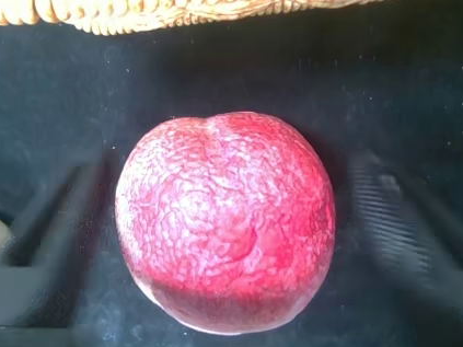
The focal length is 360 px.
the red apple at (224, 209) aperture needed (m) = 0.058
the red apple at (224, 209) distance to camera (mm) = 80
